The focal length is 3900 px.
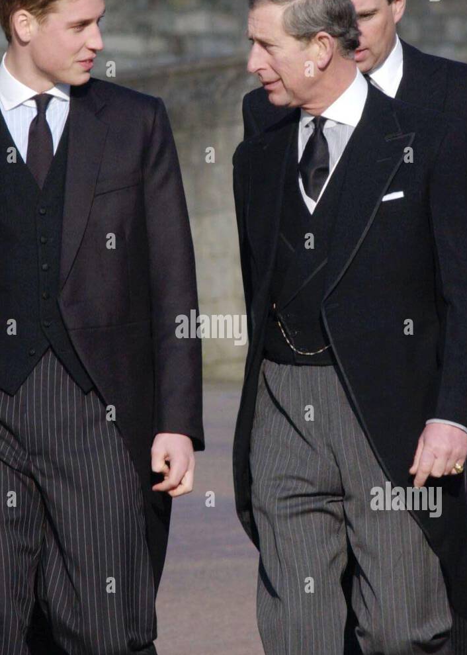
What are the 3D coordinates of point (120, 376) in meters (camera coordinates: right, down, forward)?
(-0.27, 0.12, 9.12)

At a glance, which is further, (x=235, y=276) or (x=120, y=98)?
(x=235, y=276)

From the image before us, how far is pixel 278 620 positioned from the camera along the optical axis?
893 centimetres

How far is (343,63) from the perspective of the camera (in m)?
9.06

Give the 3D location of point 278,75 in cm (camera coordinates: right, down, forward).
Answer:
(10, -58, 897)

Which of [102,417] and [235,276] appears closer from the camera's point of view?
[102,417]

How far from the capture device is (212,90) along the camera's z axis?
1230 inches

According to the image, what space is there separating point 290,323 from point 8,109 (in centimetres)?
93

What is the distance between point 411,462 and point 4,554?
0.95 m

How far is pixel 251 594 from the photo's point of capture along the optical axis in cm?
1522

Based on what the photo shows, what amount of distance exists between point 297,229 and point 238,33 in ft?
152

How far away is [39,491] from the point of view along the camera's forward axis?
906 centimetres

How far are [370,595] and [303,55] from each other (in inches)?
48.9

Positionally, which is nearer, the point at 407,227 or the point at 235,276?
the point at 407,227

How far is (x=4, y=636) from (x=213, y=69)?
75.1 ft

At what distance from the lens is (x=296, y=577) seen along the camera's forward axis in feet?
29.1

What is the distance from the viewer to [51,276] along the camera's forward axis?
9.05 metres

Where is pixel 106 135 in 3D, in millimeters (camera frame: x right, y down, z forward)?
(-305, -458, 9323)

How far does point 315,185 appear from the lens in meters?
9.13

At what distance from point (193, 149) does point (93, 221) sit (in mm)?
22175

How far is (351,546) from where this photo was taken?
8967mm
